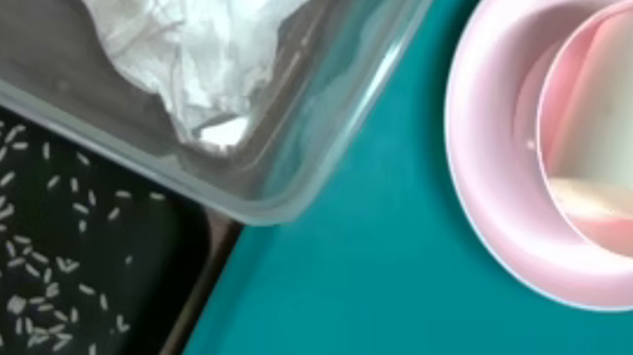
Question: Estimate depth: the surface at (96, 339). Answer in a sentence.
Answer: The camera is separated from the surface at (96, 339) by 0.341 metres.

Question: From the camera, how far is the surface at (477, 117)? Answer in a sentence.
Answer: The distance between the lens and the surface at (477, 117) is 0.358 metres.

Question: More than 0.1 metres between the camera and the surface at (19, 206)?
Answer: Yes.

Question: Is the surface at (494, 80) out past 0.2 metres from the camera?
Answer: Yes.

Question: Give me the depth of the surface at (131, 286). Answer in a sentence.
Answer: The z-distance from the camera to the surface at (131, 286) is 0.342 metres.

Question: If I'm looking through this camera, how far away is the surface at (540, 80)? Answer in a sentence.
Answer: The surface at (540, 80) is at a depth of 0.349 metres.

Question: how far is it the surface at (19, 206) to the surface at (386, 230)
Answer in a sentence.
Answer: The surface at (19, 206) and the surface at (386, 230) are 0.164 metres apart.

